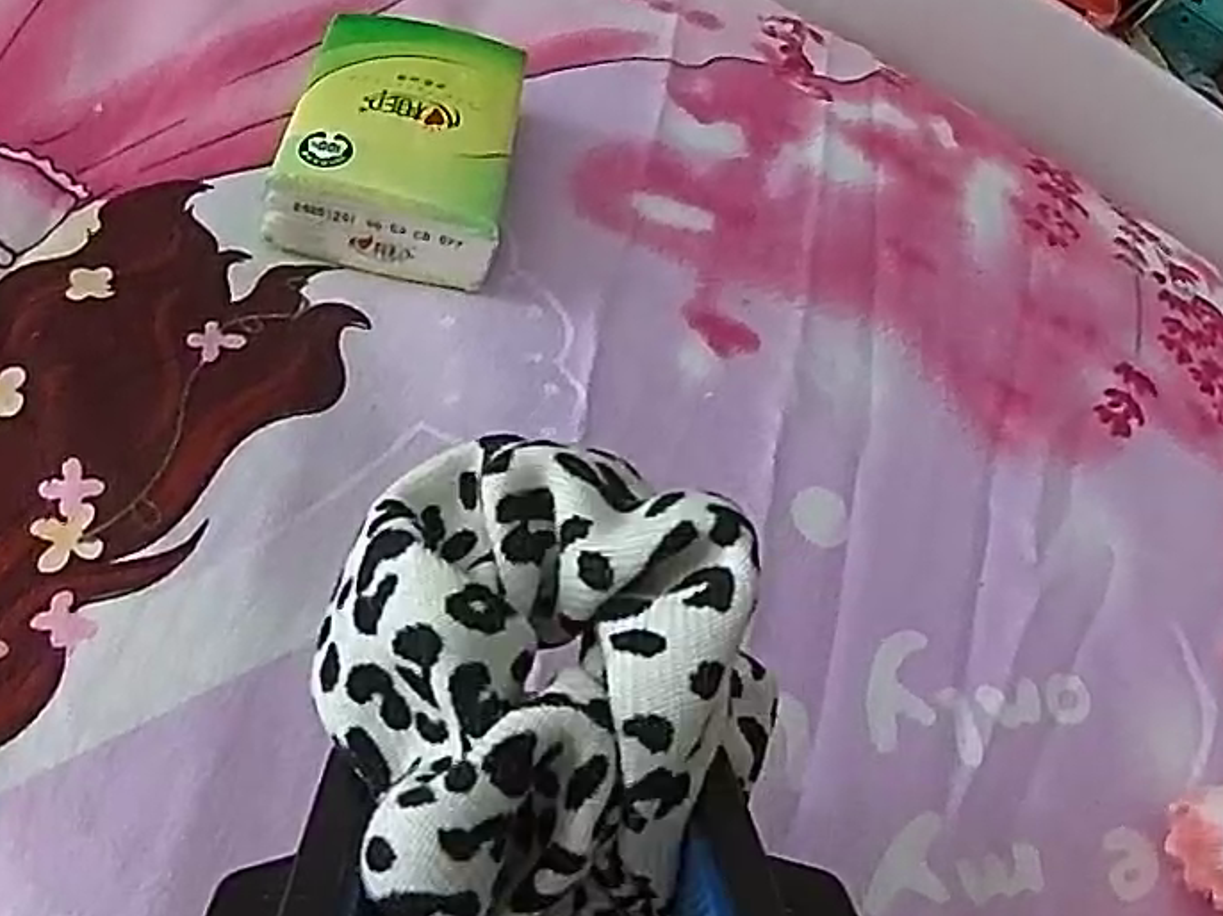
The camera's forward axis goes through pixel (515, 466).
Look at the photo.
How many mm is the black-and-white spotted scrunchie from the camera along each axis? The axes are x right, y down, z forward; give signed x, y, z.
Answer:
(1, 28, 94)
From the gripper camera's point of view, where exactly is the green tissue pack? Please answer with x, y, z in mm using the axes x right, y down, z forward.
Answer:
(-25, -74, 216)
